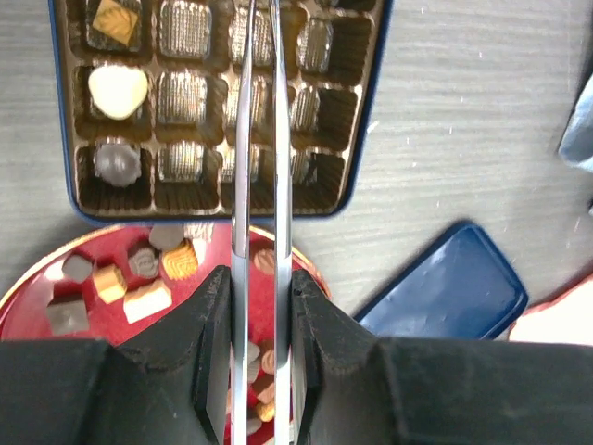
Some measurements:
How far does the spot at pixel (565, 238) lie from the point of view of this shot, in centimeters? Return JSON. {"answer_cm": 48.8}
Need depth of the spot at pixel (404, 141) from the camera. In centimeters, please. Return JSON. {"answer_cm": 35.2}
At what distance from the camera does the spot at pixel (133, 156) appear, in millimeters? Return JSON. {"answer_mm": 254}
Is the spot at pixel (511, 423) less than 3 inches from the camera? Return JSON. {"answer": true}
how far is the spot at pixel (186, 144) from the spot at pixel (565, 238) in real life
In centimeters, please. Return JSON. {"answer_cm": 45.5}
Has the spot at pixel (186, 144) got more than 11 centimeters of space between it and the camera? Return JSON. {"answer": true}
